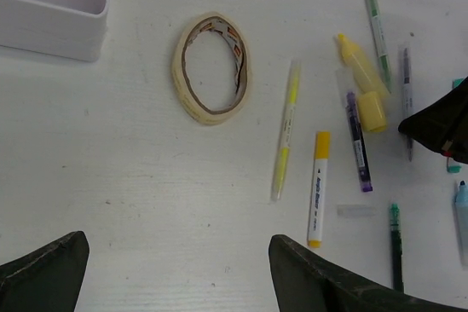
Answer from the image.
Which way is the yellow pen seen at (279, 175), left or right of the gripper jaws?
right
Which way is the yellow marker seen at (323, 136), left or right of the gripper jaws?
right
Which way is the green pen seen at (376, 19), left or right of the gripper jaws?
right
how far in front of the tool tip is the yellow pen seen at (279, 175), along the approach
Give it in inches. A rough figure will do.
6 inches
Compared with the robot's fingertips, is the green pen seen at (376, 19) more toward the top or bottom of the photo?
top
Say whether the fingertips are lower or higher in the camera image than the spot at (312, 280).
higher
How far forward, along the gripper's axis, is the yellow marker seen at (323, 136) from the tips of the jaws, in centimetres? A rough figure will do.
20 centimetres
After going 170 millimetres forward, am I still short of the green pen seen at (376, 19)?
yep
